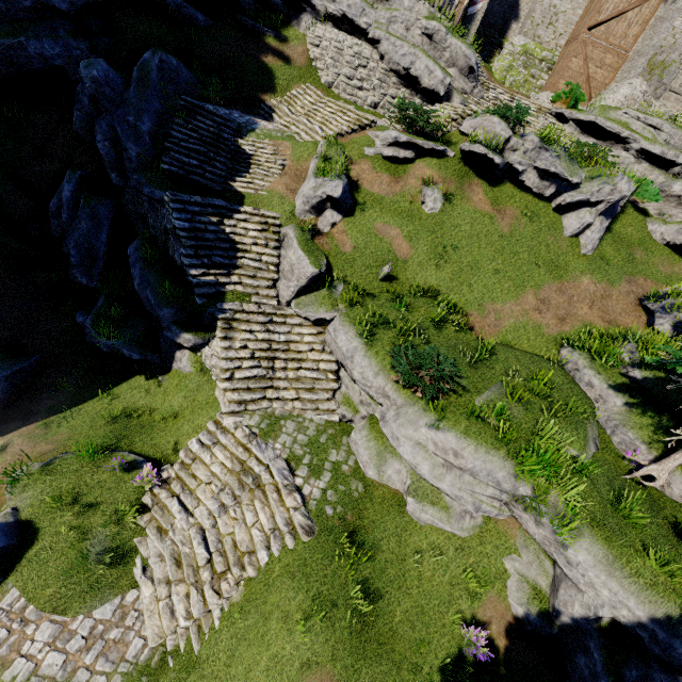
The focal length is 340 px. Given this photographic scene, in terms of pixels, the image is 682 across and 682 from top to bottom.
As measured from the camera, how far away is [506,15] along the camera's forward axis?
24.3 m

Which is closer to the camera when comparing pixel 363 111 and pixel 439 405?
pixel 439 405

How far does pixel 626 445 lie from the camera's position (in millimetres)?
9711

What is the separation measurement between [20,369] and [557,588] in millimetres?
16428

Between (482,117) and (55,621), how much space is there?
20.8 metres

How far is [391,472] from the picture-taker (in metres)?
9.51

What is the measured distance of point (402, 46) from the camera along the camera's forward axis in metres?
17.5

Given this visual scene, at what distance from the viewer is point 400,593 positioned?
764cm

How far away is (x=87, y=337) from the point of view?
11.8 metres

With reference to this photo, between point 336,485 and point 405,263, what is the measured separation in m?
8.85

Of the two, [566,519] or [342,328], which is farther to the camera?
[342,328]

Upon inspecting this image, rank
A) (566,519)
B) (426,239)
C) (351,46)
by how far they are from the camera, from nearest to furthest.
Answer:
1. (566,519)
2. (426,239)
3. (351,46)

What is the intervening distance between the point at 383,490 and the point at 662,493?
7.21m

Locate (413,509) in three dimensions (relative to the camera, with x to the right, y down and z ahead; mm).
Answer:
(1840, 4257, 8594)

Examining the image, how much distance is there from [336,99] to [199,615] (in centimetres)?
2242

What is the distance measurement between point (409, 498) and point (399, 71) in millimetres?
20804

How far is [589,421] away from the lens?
9.83m

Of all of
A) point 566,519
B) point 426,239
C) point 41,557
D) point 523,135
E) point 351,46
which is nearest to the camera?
point 566,519

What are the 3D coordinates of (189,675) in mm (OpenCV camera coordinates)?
(-3015, 6632, 6770)

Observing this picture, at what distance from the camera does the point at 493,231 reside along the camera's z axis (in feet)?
48.1

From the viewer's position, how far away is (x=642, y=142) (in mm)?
17719

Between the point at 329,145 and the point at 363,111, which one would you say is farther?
the point at 363,111

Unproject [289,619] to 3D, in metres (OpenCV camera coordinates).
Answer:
(-1.04, 5.60, 6.85)
